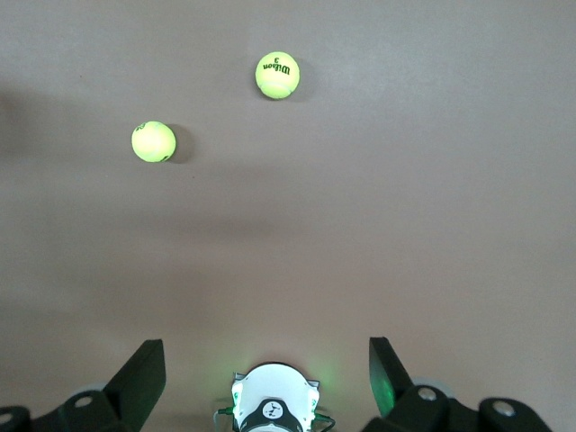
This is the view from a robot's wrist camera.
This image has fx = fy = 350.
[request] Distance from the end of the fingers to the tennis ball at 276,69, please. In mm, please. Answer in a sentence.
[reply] The tennis ball at 276,69 lies roughly 449 millimeters from the fingertips.
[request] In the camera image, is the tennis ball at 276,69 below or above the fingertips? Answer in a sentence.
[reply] In the camera image, the tennis ball at 276,69 is above the fingertips.
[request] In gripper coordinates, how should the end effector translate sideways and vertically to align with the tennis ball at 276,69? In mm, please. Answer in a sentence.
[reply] The alignment correction needed for the tennis ball at 276,69 in the end effector's frame is 6 millimeters to the left and 237 millimeters up.
